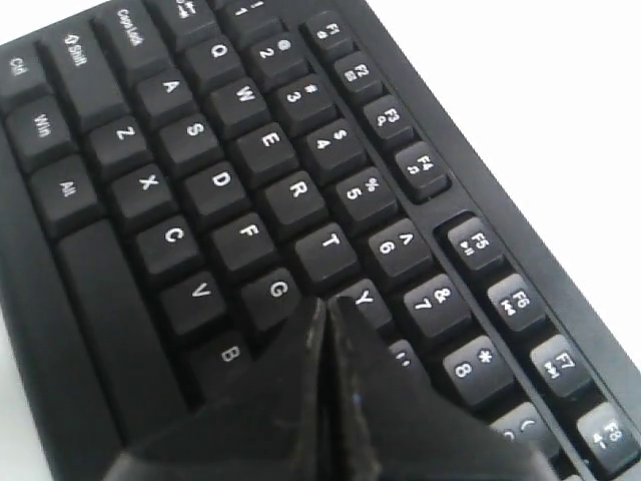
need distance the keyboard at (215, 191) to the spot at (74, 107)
53 millimeters
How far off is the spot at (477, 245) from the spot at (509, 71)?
85 millimeters
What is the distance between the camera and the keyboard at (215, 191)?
144 millimeters
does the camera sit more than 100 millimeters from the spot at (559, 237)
yes
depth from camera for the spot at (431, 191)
146 millimeters
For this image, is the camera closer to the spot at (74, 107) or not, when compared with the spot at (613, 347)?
no
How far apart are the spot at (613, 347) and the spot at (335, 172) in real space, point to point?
89 millimeters
